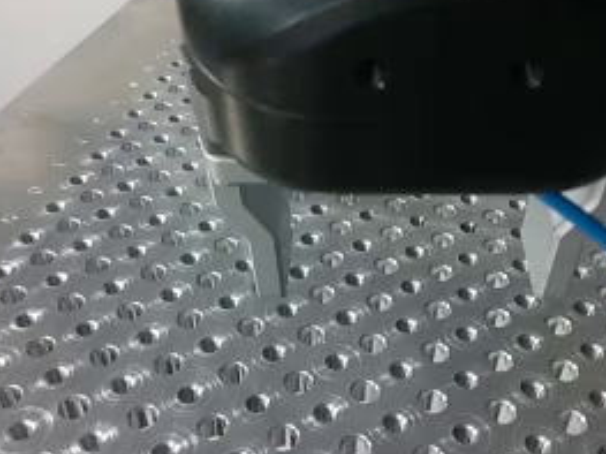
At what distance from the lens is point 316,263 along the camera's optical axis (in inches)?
9.98

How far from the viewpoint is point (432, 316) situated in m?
0.23

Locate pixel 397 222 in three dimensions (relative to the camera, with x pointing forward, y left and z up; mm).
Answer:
(275, -37, 2)

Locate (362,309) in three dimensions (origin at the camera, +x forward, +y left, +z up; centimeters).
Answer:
(23.4, -2.0, -2.8)

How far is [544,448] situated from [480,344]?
0.04 m

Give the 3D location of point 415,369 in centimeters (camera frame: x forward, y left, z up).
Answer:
(21.3, -3.5, -4.4)

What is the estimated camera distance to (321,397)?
0.20 metres

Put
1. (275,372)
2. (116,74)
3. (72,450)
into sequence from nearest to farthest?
1. (72,450)
2. (275,372)
3. (116,74)

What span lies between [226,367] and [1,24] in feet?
4.32

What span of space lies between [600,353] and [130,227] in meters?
0.17

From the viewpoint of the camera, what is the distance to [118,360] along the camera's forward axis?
0.710 ft

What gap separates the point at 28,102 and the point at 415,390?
0.25 metres

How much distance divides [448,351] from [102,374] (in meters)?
0.11

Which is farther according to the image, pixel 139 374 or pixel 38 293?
pixel 38 293

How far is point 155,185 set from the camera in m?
0.29

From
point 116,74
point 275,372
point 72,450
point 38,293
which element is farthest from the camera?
point 116,74

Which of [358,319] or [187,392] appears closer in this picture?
[187,392]

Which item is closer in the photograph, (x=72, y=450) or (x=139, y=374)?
(x=72, y=450)

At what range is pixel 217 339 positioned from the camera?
22.4 cm

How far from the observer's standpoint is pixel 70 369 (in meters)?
0.21

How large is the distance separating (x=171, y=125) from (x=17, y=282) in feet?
0.38

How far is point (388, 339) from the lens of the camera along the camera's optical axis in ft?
0.73

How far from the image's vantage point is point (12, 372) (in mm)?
213
